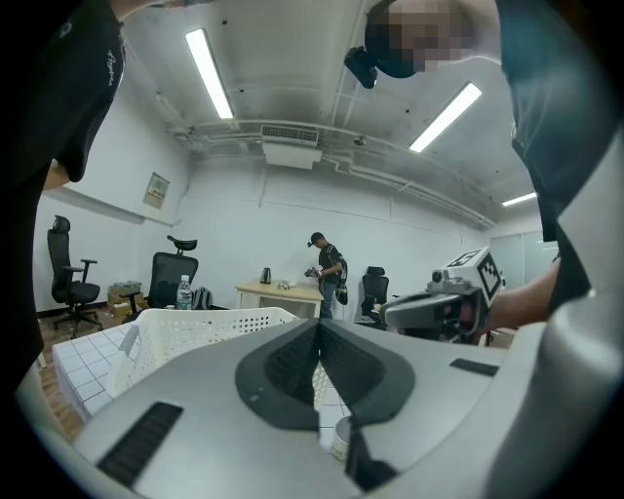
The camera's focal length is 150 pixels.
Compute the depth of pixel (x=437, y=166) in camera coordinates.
Pixel (x=437, y=166) sits about 2448 millimeters away.
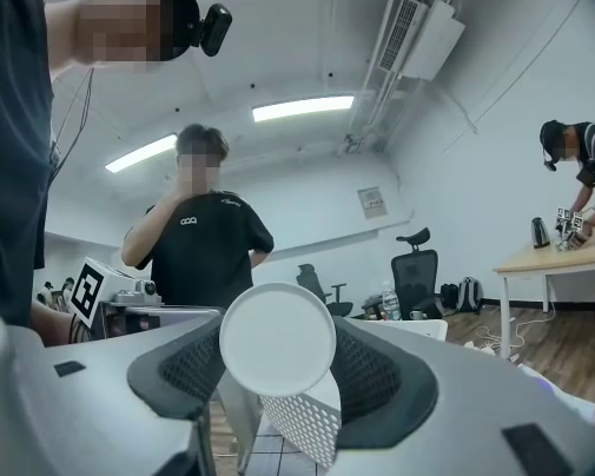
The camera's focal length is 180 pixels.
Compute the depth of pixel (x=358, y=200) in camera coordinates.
Pixel (x=358, y=200) sits about 3155 millimeters away.
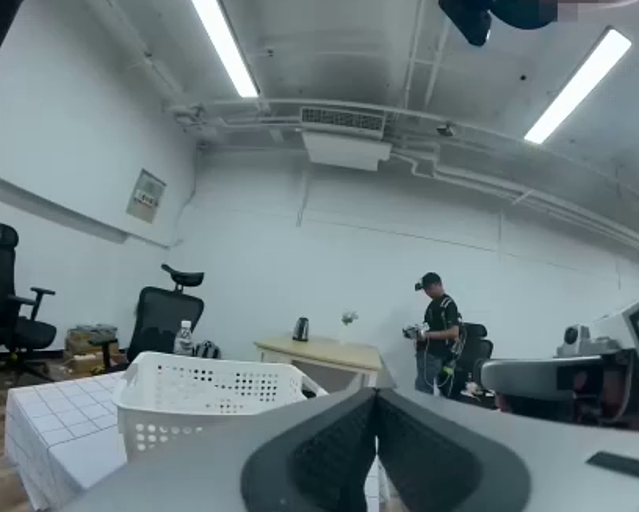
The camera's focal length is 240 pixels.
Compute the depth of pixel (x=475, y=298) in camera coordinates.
Pixel (x=475, y=298) sits about 2452 millimeters away.
